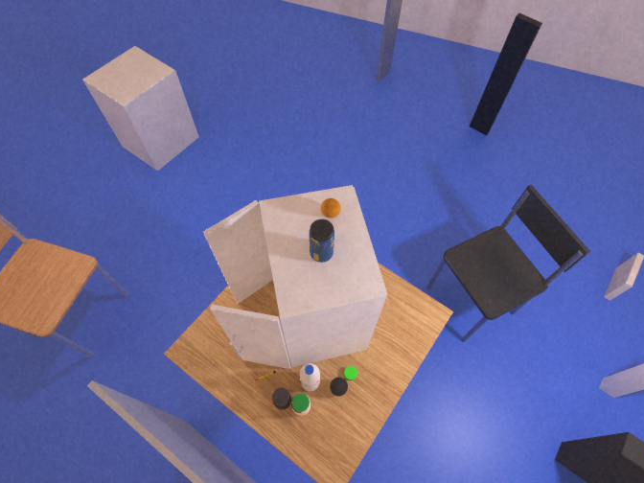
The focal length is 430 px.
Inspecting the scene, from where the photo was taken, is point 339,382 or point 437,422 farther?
point 437,422

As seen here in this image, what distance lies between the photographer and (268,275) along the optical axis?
5.771 ft

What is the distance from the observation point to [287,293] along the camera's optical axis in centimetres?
118.2

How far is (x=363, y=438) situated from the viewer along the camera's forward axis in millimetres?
1523

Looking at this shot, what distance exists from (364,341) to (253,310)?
48.4 centimetres

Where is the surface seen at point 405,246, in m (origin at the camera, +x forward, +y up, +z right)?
(2.850, -0.038, 0.564)

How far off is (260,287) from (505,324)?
1.634 m

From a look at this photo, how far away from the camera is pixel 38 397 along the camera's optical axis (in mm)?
2395

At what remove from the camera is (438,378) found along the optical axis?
2435 mm

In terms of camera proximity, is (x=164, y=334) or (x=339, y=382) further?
(x=164, y=334)

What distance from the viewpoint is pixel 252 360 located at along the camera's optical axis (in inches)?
64.24

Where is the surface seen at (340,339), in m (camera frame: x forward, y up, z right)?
(1.462, -0.337, 0.065)

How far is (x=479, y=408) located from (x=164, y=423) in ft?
5.402

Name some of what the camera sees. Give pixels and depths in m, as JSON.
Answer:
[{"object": "jar", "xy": [301, 403], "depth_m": 1.491}, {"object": "bottle", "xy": [310, 377], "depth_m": 1.453}, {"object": "ball", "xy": [338, 386], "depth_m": 1.546}]

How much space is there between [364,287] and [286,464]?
4.884ft

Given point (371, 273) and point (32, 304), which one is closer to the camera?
point (371, 273)

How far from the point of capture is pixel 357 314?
4.157 feet

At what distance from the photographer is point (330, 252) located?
1.189 m
